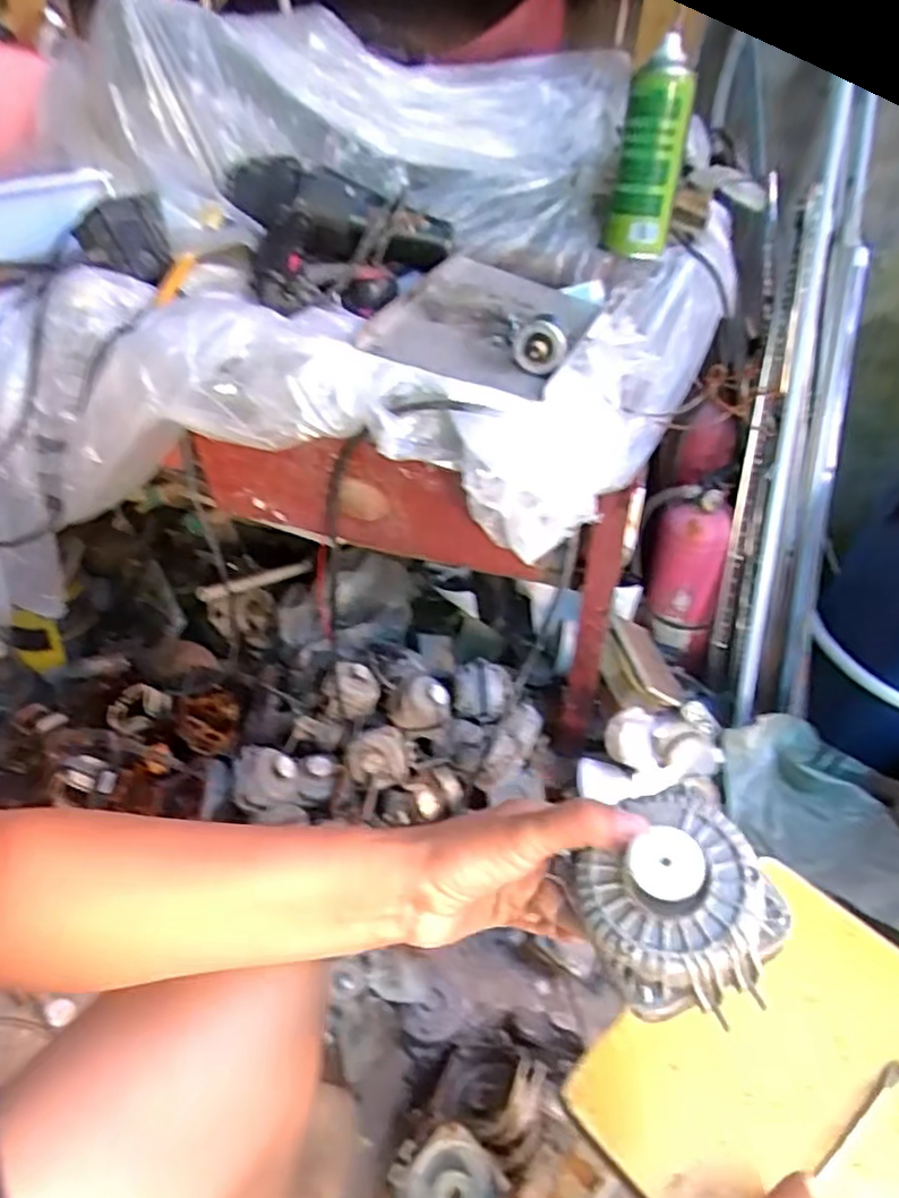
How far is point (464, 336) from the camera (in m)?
0.653
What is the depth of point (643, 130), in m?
0.680
